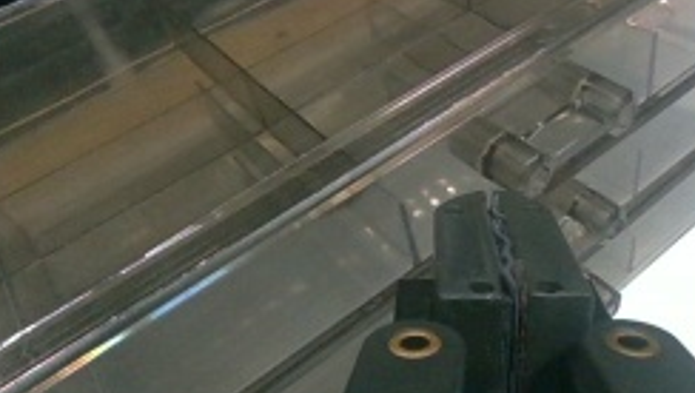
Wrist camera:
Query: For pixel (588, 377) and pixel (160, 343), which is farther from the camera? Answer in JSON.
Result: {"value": "pixel (160, 343)"}
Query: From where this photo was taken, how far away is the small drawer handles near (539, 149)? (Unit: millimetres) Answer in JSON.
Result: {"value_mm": 125}
